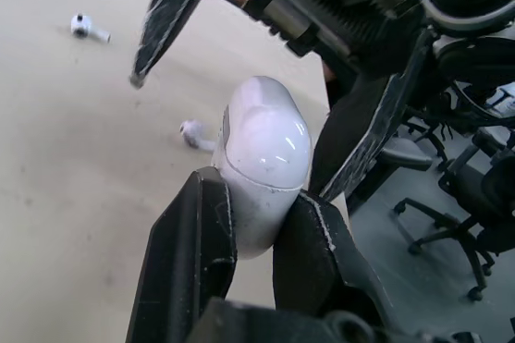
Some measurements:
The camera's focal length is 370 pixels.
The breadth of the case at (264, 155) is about 2 centimeters.
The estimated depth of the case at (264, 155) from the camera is 8 centimeters.
